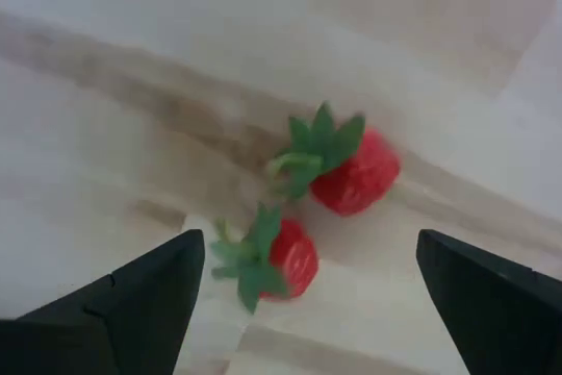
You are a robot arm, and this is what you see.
The gripper's remaining advance to be level with the strawberry seen at (339,161) is 0.005 m.
Per the wrist feed, pointing the jaws at the strawberry seen at (339,161) needs a move up.
The Euclidean distance from the gripper fingertips to the green leafy cap seen at (324,146) is 0.031 m.
To be in line with the strawberry seen at (339,161), the fingertips should slide 0.005 m to the right.
